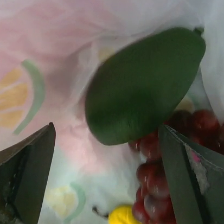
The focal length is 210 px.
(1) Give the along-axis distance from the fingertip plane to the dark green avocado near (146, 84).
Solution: Around 1.8 centimetres to go.
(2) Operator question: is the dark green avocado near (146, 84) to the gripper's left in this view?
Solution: no
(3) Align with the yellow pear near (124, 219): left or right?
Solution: Right, no doubt.
